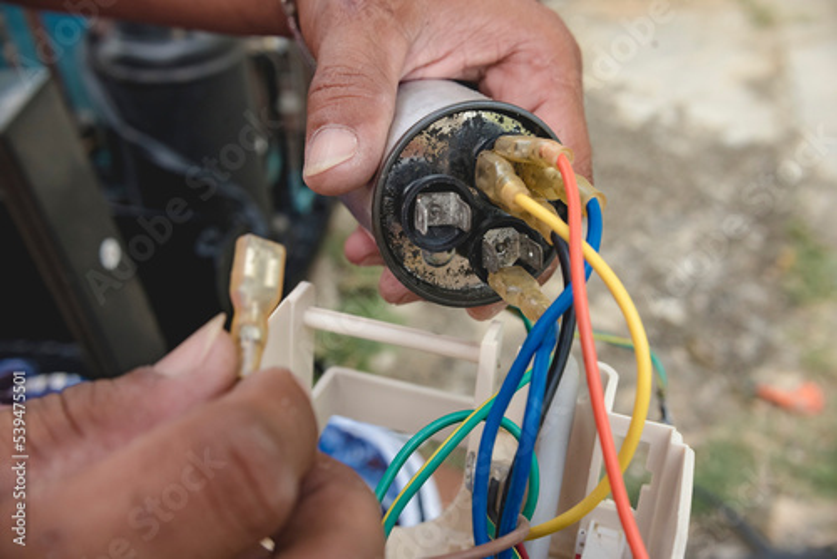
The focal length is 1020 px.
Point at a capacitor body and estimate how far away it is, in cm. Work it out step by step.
Pixel: (444, 193)
Edge pixels: (444, 81), (444, 303)
Size in pixels = 303 - 81 = 222 px
Physical size ≈ 5.7 cm
Distance from the camera = focal length * physical size / size in pixels = 1020 * 5.7 / 222 = 26.2 cm
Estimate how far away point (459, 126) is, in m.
0.26
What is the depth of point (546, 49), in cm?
35.0
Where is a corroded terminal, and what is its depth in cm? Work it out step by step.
Pixel: (255, 295)
Edge pixels: (245, 375), (260, 238)
Size in pixels = sqrt((260 - 245)^2 + (375 - 238)^2) = 138 px
Physical size ≈ 2.7 cm
Distance from the camera = focal length * physical size / size in pixels = 1020 * 2.7 / 138 = 20.0 cm
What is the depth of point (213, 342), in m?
0.20
